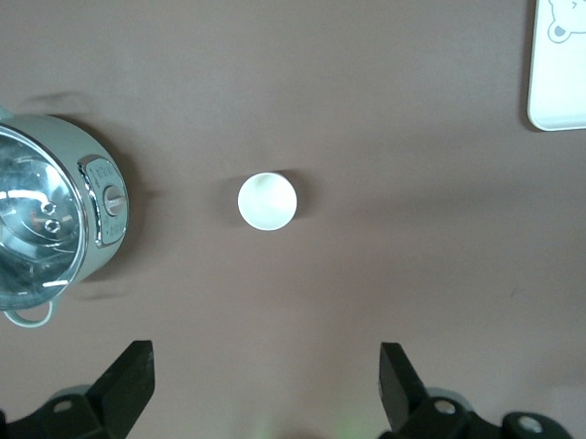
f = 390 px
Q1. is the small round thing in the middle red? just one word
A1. white

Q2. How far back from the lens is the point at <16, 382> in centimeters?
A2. 67.8 cm.

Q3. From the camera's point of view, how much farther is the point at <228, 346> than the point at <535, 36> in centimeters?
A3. 13.3 cm.

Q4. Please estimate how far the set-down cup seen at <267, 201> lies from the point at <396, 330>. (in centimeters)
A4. 31.9 cm.

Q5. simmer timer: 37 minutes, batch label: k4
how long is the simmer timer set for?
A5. the simmer timer is set for 37 minutes.

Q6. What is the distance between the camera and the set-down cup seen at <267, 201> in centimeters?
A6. 50.7 cm.

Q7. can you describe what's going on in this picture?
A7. a robot gripper's two black jaws are at the bottom, over a plain greyish-brown surface. there's a pale pot with a clear lid and a control knob on the left, and a small white round item near the middle. part of a white, flat item with a cartoon animal outline shows in the top right corner.

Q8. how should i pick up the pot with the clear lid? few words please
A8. by its side handles, keeping it level

